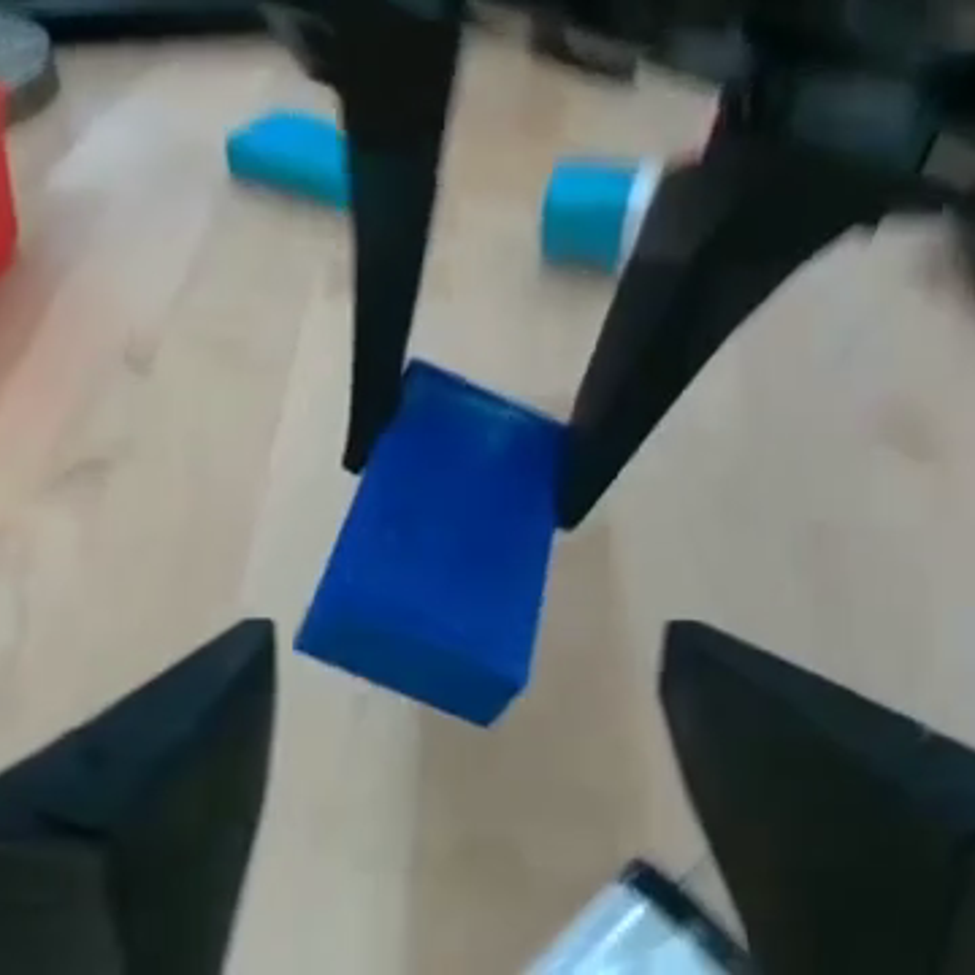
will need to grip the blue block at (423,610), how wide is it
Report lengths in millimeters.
About 33 mm.
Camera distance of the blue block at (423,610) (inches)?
About 5.2 in.
